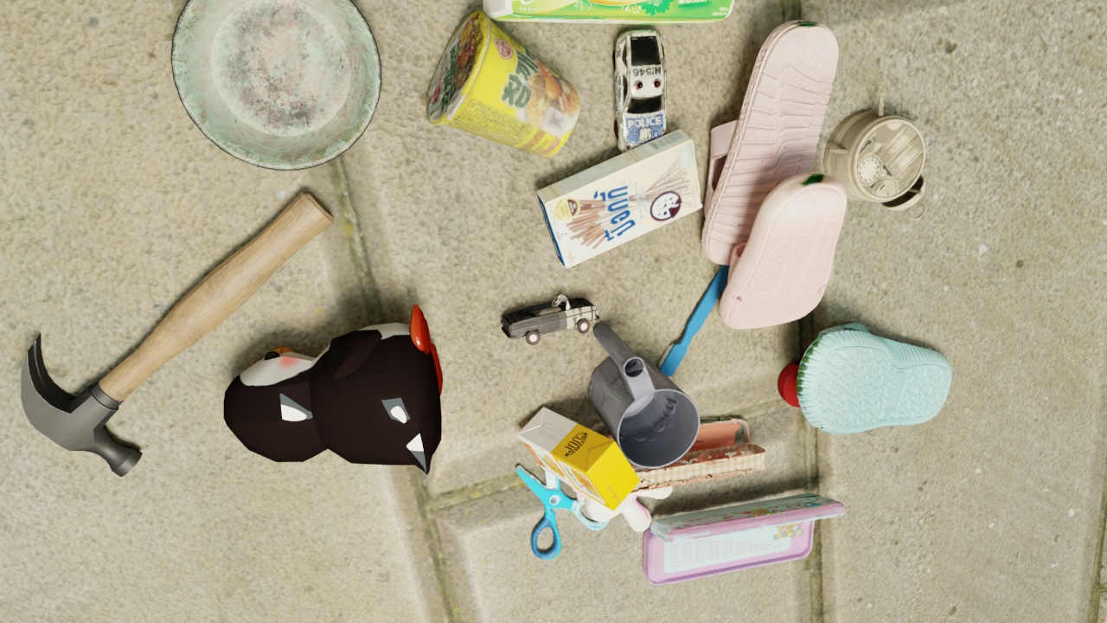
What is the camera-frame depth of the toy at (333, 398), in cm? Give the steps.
Edges: (226, 389), (442, 389)
Physical size across the line of sight ≈ 19.0 cm
Size in pixels = 442 - 226 = 216 px
Focal length ≈ 790 px
Distance from the camera = focal length · physical size / size in pixels = 790 · 19.0 / 216 = 69.5 cm
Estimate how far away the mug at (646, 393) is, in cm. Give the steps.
Edges: (595, 325), (686, 453)
Physical size across the line of sight ≈ 15.6 cm
Size in pixels = √((686 - 595)² + (453 - 325)²) = 157 px
Distance from the camera = focal length · physical size / size in pixels = 790 · 15.6 / 157 = 78.5 cm
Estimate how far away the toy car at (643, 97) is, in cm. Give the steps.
Edges: (640, 29), (639, 145)
Physical size across the line of sight ≈ 10.6 cm
Size in pixels = √((640 - 639)² + (145 - 29)²) = 116 px
Distance from the camera = focal length · physical size / size in pixels = 790 · 10.6 / 116 = 72.2 cm
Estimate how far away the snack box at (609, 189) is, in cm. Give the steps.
Edges: (549, 231), (696, 166)
Physical size across the line of sight ≈ 15.1 cm
Size in pixels = √((696 - 549)² + (231 - 166)²) = 161 px
Distance from the camera = focal length · physical size / size in pixels = 790 · 15.1 / 161 = 74.1 cm
